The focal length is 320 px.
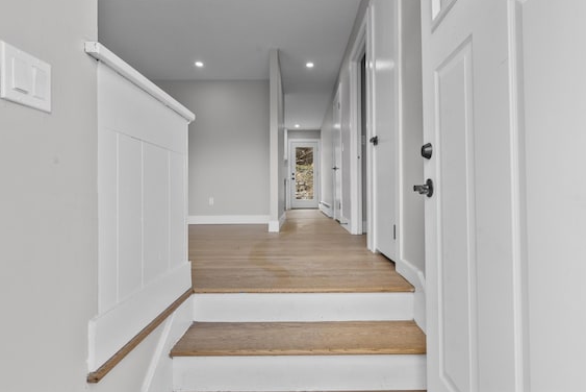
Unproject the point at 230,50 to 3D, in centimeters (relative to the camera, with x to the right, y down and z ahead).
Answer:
(-80, -188, 416)

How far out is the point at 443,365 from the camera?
966mm

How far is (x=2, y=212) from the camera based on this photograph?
2.00 ft

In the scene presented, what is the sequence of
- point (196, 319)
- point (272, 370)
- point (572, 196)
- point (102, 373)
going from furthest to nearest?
1. point (196, 319)
2. point (272, 370)
3. point (102, 373)
4. point (572, 196)

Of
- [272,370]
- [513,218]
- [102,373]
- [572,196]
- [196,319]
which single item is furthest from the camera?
[196,319]

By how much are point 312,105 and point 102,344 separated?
6771mm

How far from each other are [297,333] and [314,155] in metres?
9.16

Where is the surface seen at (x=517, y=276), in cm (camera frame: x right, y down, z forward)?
(46, 16, 64)

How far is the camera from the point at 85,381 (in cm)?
83

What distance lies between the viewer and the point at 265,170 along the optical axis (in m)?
5.20

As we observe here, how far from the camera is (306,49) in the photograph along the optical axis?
13.7 ft

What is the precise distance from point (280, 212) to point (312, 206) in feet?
18.8

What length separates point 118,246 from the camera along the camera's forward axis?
0.96 m

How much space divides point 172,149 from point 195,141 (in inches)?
159

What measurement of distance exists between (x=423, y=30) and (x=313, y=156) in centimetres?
927

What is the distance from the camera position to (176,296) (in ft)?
4.55

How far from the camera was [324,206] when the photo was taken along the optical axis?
8.45 m

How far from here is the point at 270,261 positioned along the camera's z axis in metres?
2.19

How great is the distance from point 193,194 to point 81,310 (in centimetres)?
452

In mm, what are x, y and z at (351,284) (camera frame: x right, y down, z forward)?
(290, 433, 1588)

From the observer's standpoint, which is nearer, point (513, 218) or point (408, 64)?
point (513, 218)

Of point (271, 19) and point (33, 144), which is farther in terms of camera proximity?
point (271, 19)

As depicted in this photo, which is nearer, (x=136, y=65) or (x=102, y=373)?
(x=102, y=373)
